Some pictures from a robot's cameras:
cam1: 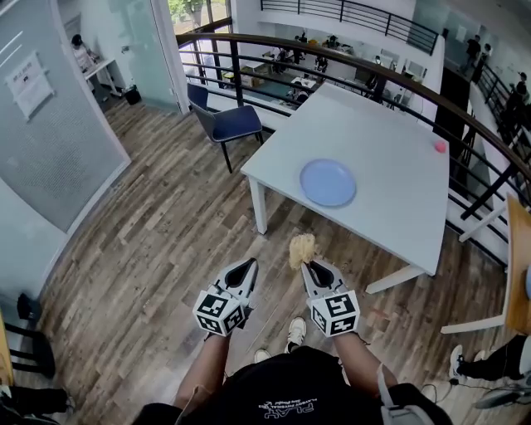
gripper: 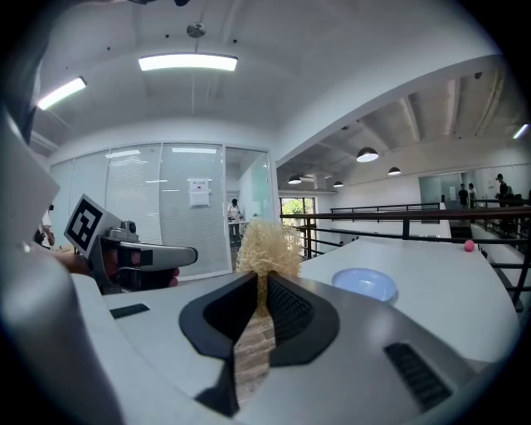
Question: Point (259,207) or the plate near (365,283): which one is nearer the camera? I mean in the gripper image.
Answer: The plate near (365,283).

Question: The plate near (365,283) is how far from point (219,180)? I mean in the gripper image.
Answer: 232cm.

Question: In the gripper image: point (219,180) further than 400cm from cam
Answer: No.

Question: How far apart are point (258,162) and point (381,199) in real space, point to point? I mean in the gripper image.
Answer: 602cm.

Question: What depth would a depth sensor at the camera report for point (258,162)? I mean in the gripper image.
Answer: 275cm.

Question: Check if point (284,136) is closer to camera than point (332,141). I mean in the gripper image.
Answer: Yes.

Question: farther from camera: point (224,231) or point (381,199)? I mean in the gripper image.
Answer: Point (381,199).

